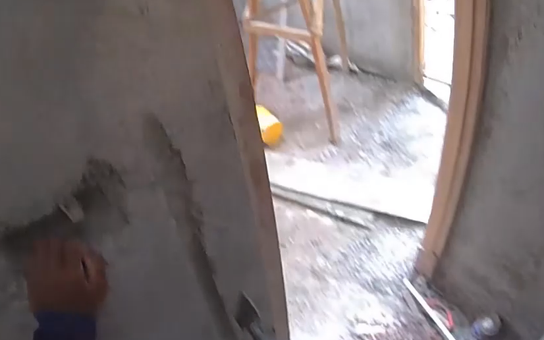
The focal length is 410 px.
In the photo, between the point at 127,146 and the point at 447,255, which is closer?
the point at 127,146

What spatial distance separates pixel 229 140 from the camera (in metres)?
0.525

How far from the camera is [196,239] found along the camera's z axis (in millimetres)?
585

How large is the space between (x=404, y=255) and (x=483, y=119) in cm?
85.1

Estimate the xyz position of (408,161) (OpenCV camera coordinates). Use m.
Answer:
(0.797, -0.042, 2.247)

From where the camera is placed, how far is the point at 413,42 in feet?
8.261

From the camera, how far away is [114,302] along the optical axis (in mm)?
538

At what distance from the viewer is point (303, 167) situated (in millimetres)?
2351

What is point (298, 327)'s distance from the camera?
1.629 meters

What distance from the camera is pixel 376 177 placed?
2.196 m

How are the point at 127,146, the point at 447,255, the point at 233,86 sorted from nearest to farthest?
the point at 127,146
the point at 233,86
the point at 447,255

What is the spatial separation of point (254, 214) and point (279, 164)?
1738 millimetres

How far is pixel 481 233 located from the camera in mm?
1313

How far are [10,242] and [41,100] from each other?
180mm

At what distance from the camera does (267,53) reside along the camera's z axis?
3.098 metres

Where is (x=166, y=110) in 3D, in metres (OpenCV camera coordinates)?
(-0.119, -0.068, 0.444)

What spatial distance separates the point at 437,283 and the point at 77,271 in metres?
1.493

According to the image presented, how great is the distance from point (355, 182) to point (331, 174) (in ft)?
0.534

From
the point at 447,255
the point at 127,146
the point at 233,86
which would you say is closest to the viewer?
the point at 127,146

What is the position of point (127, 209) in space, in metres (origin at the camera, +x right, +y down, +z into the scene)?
(-0.180, 0.052, 0.484)

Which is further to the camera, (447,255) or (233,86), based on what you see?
(447,255)

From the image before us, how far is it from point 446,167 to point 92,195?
3.913 feet
